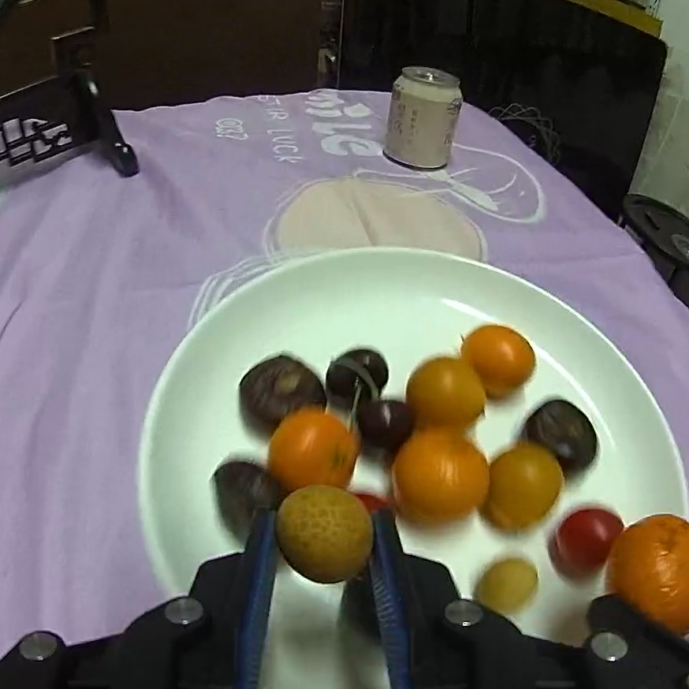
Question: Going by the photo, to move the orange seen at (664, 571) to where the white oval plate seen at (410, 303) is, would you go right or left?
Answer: left

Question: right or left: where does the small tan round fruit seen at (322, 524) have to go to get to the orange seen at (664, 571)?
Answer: right

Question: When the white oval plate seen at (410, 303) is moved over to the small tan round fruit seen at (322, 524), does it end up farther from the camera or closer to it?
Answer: closer

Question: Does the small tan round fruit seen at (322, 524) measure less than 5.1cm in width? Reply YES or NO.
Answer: YES

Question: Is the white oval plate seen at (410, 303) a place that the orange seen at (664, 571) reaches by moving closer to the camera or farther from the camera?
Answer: farther

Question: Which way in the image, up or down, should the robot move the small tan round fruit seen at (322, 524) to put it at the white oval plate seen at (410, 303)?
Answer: up

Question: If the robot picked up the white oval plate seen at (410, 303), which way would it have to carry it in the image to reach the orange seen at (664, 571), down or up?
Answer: down

